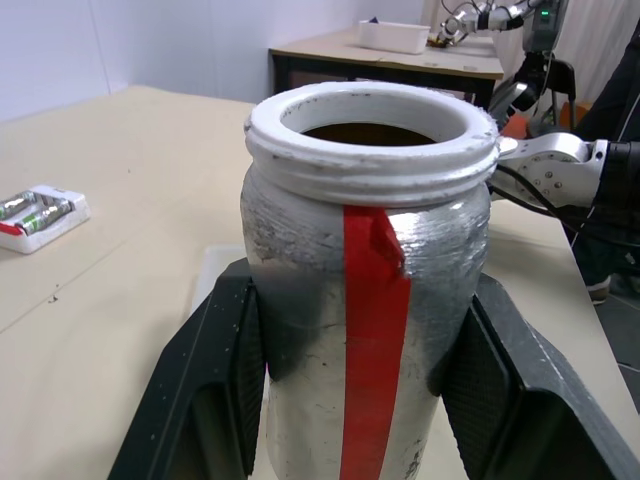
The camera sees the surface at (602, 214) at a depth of 320 mm.
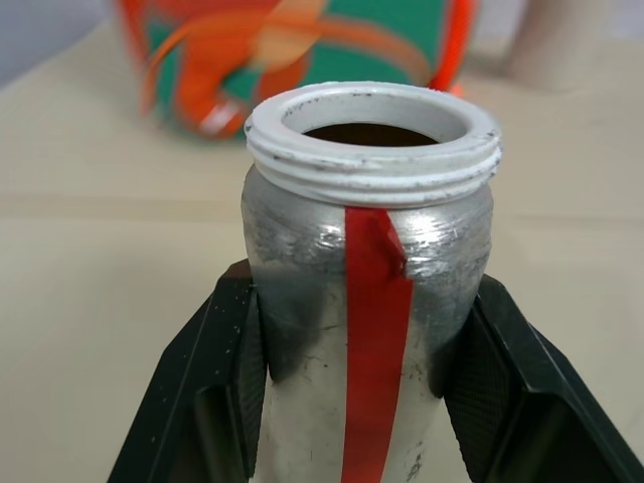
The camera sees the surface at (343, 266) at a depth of 58 mm.
